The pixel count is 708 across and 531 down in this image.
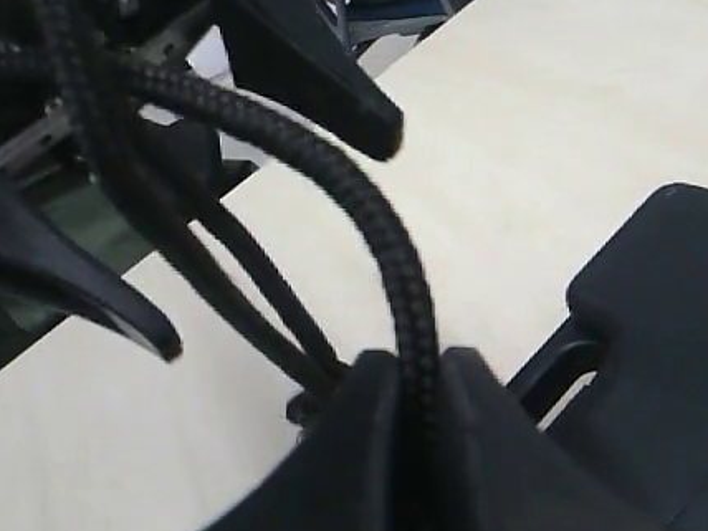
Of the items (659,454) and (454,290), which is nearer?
(659,454)

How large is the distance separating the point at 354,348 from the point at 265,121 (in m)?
0.378

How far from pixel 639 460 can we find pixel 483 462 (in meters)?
0.214

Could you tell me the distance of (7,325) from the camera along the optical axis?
126.7 centimetres

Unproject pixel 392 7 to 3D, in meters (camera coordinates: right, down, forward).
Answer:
(0.079, -0.526, 1.636)

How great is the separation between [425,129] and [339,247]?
0.419ft

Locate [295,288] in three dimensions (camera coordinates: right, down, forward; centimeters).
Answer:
(-4.0, 1.6, 56.7)

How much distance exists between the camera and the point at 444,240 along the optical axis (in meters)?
0.521

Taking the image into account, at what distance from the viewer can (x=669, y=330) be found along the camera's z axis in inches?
12.16

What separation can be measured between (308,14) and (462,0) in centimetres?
110.3

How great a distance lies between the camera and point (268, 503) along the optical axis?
78mm

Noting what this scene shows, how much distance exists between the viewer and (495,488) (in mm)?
79

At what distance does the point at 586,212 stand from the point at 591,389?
0.188 metres

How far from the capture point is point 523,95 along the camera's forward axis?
1.953ft

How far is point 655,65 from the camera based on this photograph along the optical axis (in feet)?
1.770

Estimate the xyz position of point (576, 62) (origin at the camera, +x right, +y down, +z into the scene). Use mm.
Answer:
(165, -151, 592)

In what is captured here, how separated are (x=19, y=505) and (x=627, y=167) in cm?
44.0

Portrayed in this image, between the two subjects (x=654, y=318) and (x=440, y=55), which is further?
(x=440, y=55)

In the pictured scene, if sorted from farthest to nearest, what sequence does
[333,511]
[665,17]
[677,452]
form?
[665,17] > [677,452] > [333,511]

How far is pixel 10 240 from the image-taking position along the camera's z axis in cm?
18.2

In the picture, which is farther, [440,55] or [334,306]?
[440,55]

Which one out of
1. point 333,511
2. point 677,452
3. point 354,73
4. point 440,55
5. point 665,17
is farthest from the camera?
point 440,55

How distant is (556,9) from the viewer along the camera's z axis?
66.5 centimetres
